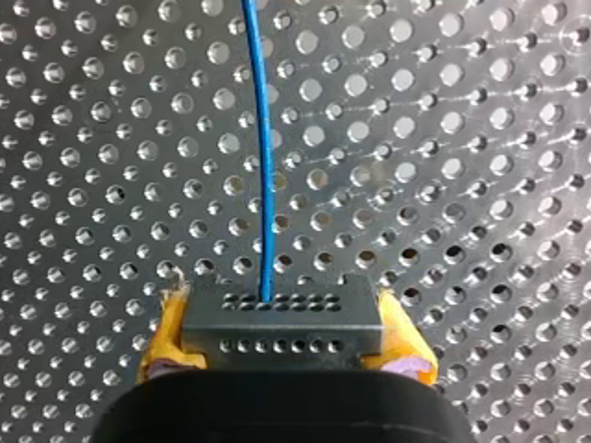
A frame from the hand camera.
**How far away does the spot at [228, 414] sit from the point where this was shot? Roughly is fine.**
8 centimetres

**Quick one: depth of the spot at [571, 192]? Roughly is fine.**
25 centimetres

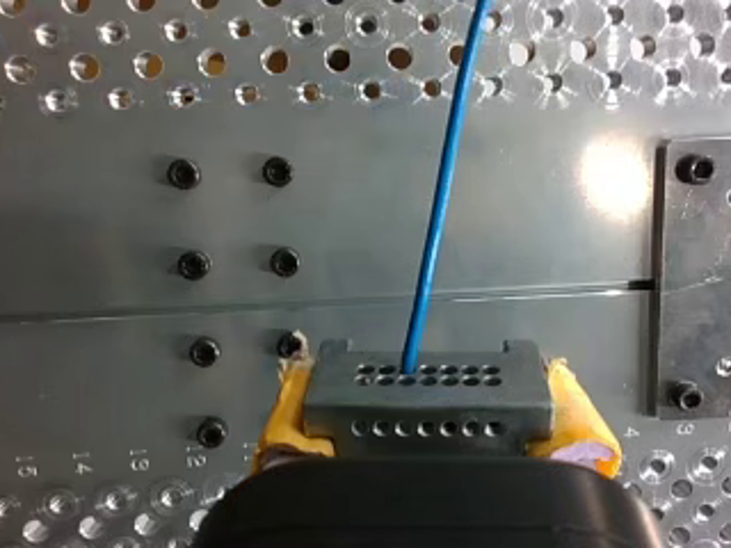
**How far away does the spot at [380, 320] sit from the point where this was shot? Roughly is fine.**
24 centimetres

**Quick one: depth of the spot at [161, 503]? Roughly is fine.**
26 centimetres

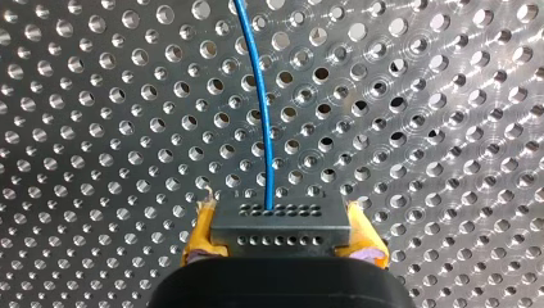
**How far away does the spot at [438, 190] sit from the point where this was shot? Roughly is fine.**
23 centimetres

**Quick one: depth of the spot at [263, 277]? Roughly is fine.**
8 centimetres

